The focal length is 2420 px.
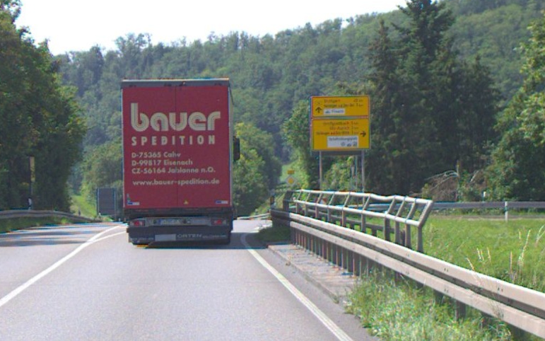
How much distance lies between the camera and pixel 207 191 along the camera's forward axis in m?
56.3

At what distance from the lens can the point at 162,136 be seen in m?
56.3

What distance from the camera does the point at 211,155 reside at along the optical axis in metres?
56.3

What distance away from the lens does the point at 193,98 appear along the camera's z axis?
185 feet

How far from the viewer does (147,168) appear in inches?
2205

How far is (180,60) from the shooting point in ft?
184

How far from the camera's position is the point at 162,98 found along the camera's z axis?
5626 cm

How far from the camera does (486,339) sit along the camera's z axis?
20.8m
